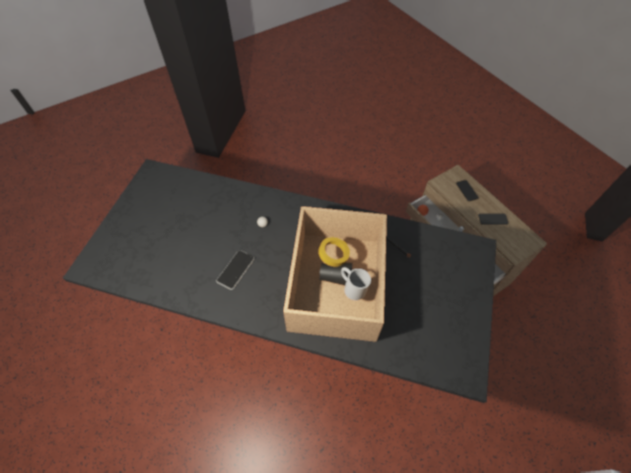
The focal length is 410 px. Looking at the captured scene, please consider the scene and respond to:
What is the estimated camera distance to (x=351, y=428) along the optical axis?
6.722ft

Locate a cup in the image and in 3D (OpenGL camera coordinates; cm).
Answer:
[334,273], at (6.6, -12.8, -140.8)

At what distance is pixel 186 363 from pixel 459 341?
1.502 m

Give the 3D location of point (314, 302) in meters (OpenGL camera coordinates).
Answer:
(-0.005, -0.230, -1.431)

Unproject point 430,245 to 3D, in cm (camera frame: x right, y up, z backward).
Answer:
(43.9, -3.6, -156.1)

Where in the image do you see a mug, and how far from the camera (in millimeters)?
(358, 281), 1396 millimeters

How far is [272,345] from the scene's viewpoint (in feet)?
7.469

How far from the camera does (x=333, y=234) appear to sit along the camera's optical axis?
5.102 feet

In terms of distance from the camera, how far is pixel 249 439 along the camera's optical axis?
6.632ft

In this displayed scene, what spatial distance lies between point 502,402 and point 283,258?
57.54 inches

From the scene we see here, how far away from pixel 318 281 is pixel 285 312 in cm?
26.8

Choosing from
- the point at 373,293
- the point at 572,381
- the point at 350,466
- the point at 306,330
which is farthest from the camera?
the point at 572,381

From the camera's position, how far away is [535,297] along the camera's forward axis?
243.8 cm

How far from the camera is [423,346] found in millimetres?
1350

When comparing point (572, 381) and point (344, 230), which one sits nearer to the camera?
point (344, 230)

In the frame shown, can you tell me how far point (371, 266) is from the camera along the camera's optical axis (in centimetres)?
150.8

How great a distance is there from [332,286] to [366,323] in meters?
0.261

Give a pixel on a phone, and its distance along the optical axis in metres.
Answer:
(236, 269), 1.494 metres

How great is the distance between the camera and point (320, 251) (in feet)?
4.608

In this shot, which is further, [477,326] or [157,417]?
[157,417]
